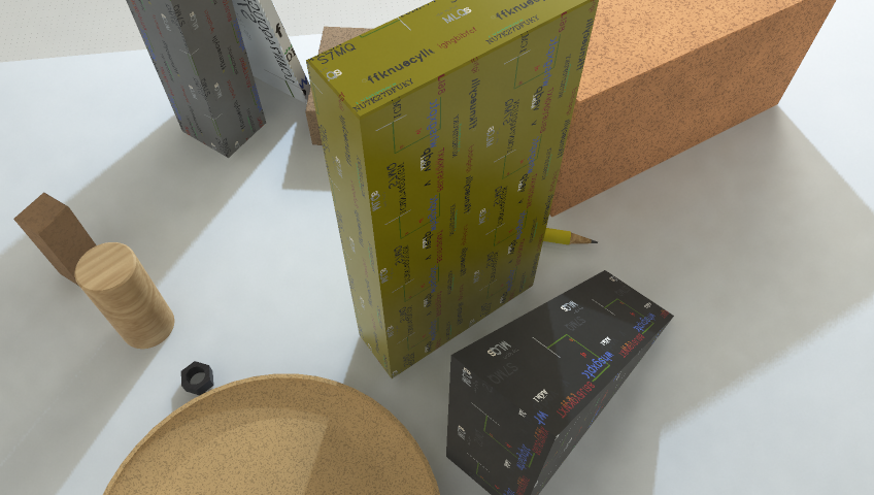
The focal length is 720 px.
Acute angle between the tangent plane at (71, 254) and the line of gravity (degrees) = 0°
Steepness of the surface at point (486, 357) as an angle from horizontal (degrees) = 40°
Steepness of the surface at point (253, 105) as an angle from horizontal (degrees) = 90°
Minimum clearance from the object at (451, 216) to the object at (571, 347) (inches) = 1.1 in
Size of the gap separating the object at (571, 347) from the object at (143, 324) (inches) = 7.2 in
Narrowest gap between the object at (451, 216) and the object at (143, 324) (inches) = 4.5 in
